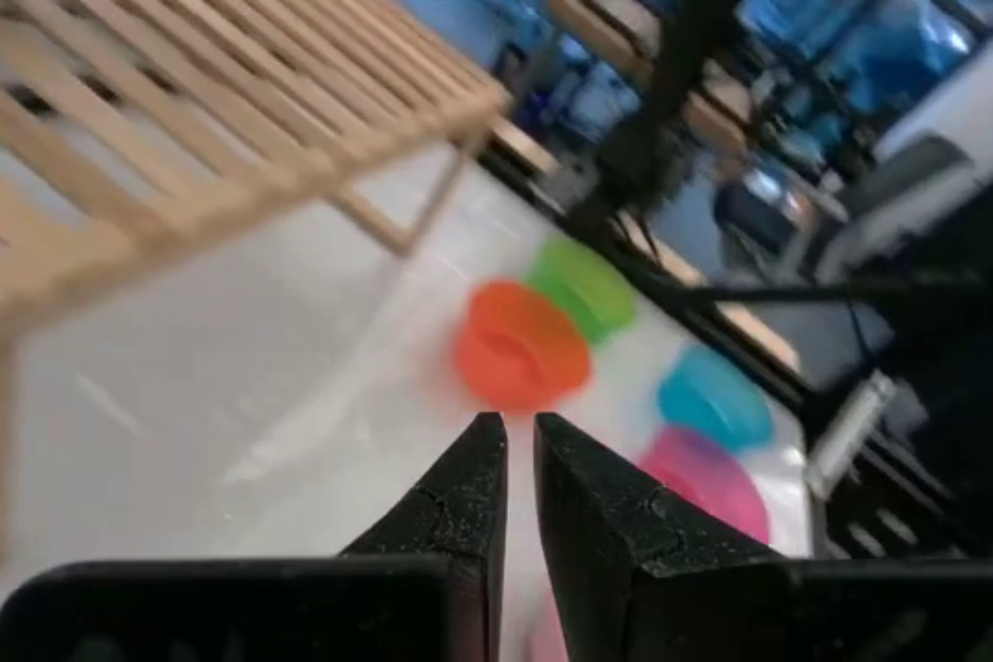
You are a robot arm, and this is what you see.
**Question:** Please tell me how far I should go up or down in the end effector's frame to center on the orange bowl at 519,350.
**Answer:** down: 13.2 centimetres

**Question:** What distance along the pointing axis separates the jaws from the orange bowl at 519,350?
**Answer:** 38.8 centimetres

